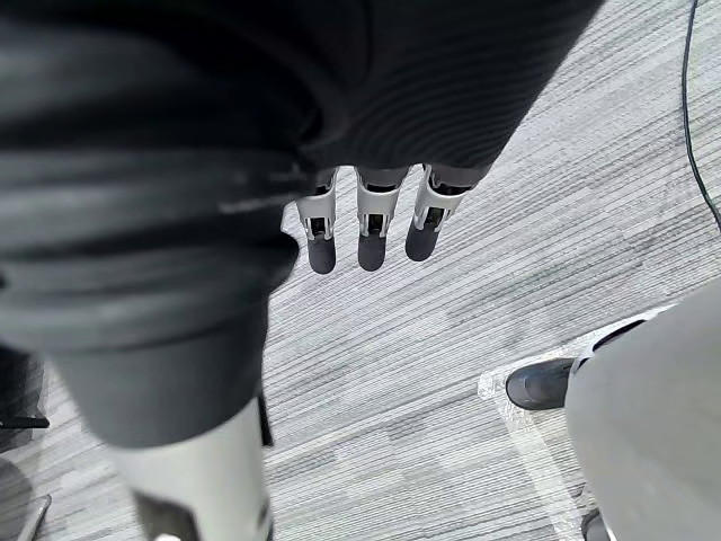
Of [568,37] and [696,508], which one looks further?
[696,508]

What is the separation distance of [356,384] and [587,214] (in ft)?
1.536

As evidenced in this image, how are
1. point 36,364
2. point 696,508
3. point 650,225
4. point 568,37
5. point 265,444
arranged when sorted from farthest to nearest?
point 36,364 → point 650,225 → point 696,508 → point 265,444 → point 568,37

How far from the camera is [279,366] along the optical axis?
0.697 meters

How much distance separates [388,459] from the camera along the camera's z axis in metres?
0.586

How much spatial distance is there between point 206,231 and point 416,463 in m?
0.616

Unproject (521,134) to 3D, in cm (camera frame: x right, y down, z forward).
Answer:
(28.5, -25.4, 56.9)

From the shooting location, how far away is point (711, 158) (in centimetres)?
47.4

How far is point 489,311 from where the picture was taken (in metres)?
0.552

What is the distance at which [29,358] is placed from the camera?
110.5cm

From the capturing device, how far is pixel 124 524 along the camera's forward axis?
815 mm

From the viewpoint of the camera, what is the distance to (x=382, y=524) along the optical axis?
0.577 meters

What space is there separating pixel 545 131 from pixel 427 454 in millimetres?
566

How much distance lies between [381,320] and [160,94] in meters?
0.597

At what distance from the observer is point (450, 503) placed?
21.29 inches

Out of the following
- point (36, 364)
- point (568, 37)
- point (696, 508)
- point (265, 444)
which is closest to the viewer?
point (568, 37)

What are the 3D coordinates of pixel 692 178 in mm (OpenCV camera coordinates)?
(488, -154, 477)

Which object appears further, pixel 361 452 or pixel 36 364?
pixel 36 364

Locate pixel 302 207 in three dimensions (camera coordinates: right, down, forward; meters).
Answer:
(-0.019, -0.031, 0.134)

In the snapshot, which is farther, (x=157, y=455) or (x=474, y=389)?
(x=474, y=389)

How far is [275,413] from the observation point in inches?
27.02

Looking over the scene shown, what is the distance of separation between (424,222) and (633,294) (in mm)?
508

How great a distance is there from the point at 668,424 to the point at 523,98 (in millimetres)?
165
